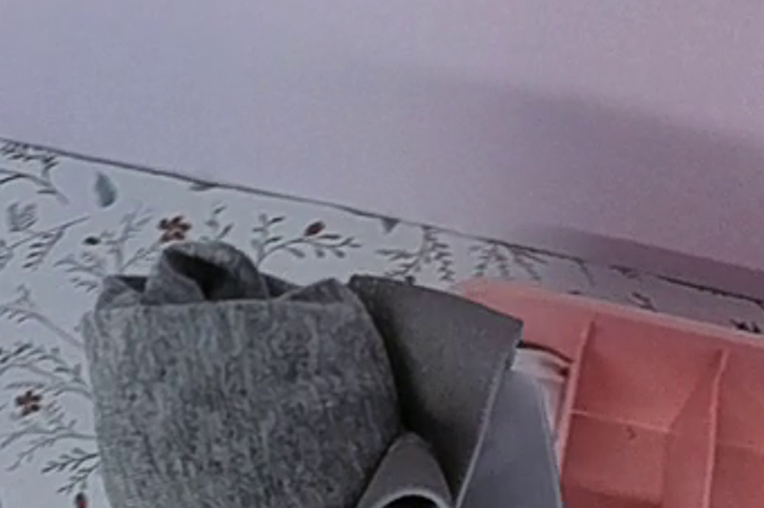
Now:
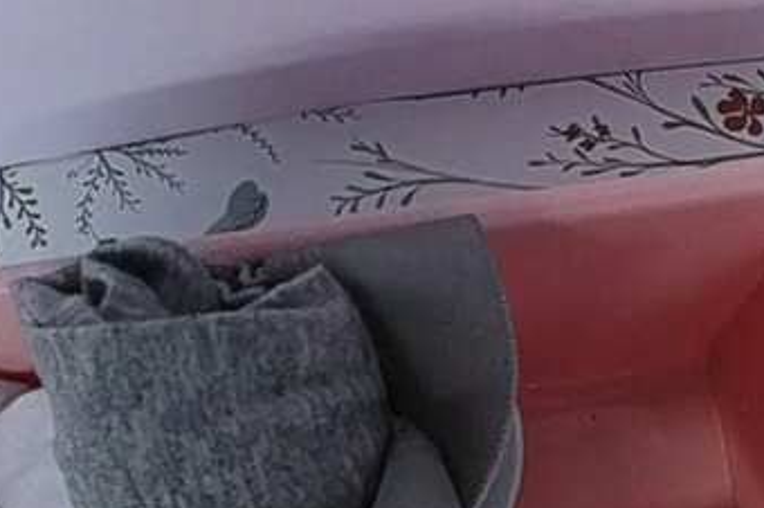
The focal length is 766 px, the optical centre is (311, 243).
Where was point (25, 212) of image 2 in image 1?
[440, 258]
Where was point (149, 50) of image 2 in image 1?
[565, 206]
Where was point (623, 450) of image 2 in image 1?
[727, 481]
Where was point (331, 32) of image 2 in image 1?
[653, 234]
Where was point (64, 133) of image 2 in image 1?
[481, 224]
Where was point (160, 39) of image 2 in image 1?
[574, 203]
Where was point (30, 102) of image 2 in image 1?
[480, 201]
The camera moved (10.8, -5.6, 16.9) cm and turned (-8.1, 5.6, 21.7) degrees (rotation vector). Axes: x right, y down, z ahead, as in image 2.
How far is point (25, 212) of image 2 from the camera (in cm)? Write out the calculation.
Match in image 1: (440, 258)
Lens distortion: too large to triangulate
Estimated depth ≈ 23.1 cm
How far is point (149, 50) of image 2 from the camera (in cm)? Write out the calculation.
Match in image 1: (565, 206)
Lens distortion: too large to triangulate
Estimated depth ≈ 19.5 cm
